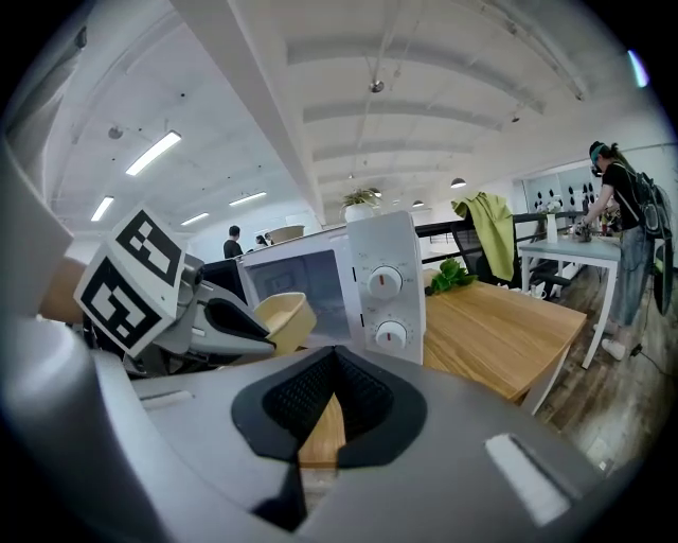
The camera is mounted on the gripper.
is pixel (385,137) more distant from the lens than pixel (199,327) Yep
Estimate the camera's range to pixel (214,334). Tell me briefly. Pixel (214,334) sits about 11.6 cm away.
Range to pixel (209,314)? Tell me briefly. 12.7 cm from the camera.
